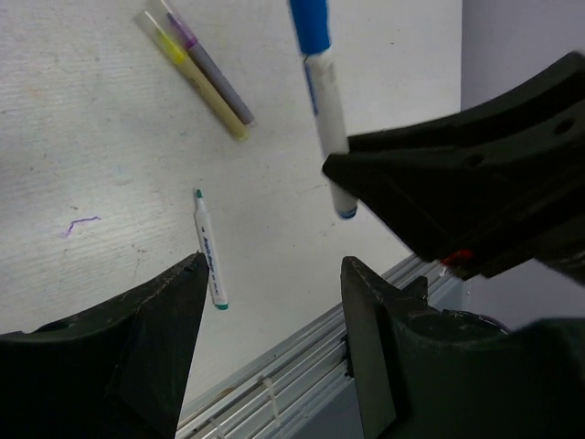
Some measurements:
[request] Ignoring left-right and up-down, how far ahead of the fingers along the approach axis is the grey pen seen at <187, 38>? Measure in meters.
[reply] 0.190 m from the fingertips.
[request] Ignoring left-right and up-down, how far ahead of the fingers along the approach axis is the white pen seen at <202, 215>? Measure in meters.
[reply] 0.111 m from the fingertips.
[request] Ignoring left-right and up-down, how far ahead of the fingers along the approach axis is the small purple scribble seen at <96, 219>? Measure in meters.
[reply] 0.078 m from the fingertips.
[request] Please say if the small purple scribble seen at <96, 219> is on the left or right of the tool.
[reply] Left, that's it.
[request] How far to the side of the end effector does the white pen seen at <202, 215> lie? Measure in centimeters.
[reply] Probably 6.4 cm left.
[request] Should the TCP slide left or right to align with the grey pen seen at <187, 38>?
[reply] Pretty sure it's left.
